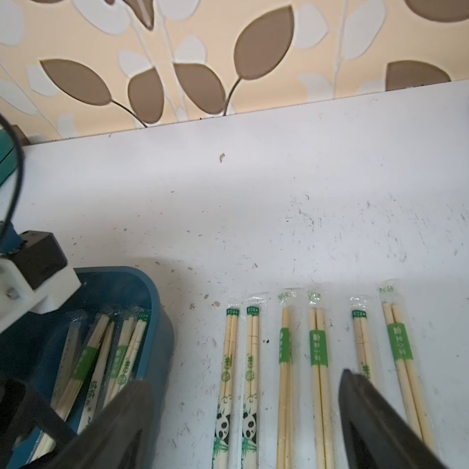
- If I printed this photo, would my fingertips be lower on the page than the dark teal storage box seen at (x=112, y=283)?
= yes
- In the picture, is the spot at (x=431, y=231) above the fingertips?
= yes
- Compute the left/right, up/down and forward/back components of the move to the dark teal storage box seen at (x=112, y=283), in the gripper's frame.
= 121 millimetres to the left, then 67 millimetres down, then 153 millimetres forward
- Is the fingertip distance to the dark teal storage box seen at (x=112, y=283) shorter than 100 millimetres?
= no
